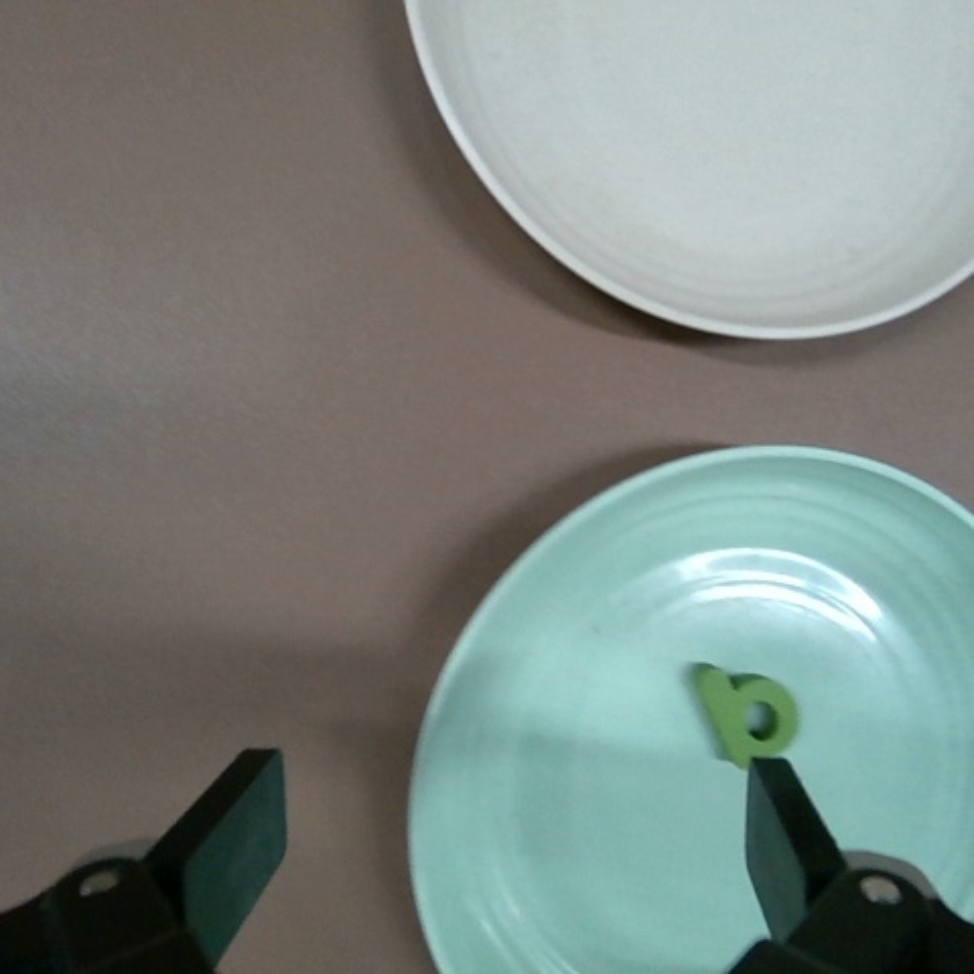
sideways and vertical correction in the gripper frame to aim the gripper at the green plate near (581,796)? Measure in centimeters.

1.5 centimeters to the right and 3.0 centimeters down.

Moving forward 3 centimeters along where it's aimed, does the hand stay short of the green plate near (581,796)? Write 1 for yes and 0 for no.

1

